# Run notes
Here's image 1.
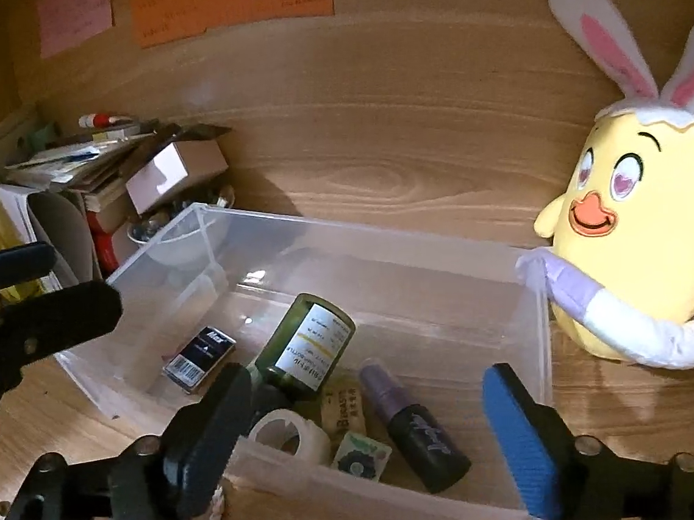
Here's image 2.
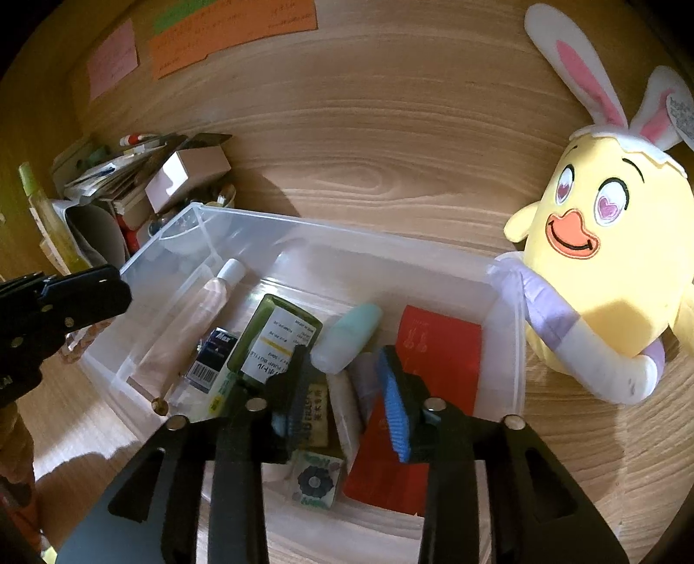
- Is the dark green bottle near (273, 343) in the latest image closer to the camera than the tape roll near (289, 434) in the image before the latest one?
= Yep
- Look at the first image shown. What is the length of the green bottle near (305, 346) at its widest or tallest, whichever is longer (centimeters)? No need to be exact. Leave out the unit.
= 6
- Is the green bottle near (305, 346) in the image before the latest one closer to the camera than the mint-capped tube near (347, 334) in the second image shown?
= Nope
